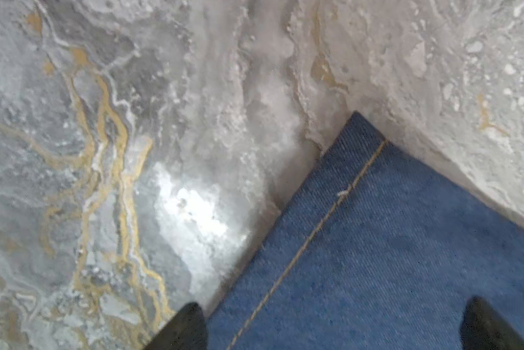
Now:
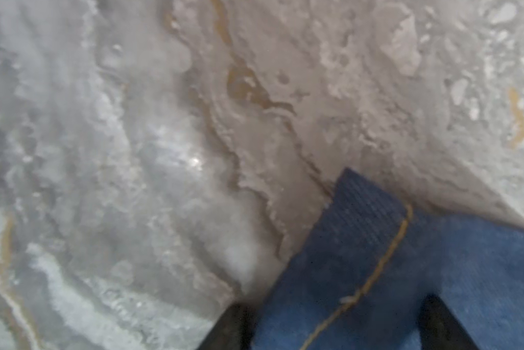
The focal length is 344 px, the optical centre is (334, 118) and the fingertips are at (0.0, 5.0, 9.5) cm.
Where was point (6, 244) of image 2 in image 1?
[141, 161]
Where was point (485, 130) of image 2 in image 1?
[463, 118]
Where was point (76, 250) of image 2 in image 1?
[186, 172]
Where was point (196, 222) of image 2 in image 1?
[272, 161]
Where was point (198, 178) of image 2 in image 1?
[280, 128]
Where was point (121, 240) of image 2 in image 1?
[219, 168]
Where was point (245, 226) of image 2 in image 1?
[304, 168]
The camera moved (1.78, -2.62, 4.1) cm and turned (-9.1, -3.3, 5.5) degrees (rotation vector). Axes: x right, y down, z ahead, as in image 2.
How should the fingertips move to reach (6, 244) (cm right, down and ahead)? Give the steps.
In image 1: (141, 161)
Lens distortion: small
Corrected for the turn = (141, 161) rotated by (9.1, 3.3, -5.5) degrees = (170, 122)
Shift in x = 170 − 6 = 164 px
Pixels from centre = 170 − 334 = -164 px
Depth = (focal length × move right − pixels from centre × move ahead) / shift = (344 × 1.78 − (-164) × 4.1) / 164 = (612.32 − (-672.4)) / 164 = 1284.72 / 164 = 7.8 cm
Right of the camera ≈ -7.5 cm
Down from the camera ≈ 2.7 cm
From the fingertips = (right, down, depth) − fingertips = (-7.5, 2.7, 7.8) − (0.0, 5.0, 9.5) = (-7.5, -2.3, -1.7) cm
If I closed now, would that point be between the fingertips? no
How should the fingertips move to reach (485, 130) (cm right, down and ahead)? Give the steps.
In image 1: (463, 118)
Lens distortion: small
Corrected for the turn = (463, 118) rotated by (9.1, 3.3, -5.5) degrees = (485, 48)
Shift in y = 48 − 130 = -82 px
Pixels from centre = 48 − 118 = -70 px
Depth = (focal length × move down − pixels from centre × move ahead) / shift = (344 × (-2.62) − (-70) × 4.1) / (-82) = (-901.28 − (-287)) / (-82) = -614.28 / (-82) = 7.5 cm
Right of the camera = (x − centre x) × depth / focal length = (485 − 334) × 7.5 / 344 = 3.3 cm
Down from the camera = (y − centre y) × depth / focal length = (130 − 118) × 7.5 / 344 = 0.3 cm
From the fingertips = (right, down, depth) − fingertips = (3.3, 0.3, 7.5) − (0.0, 5.0, 9.5) = (3.3, -4.7, -2.0) cm
If I closed now, would that point be between the fingertips? no
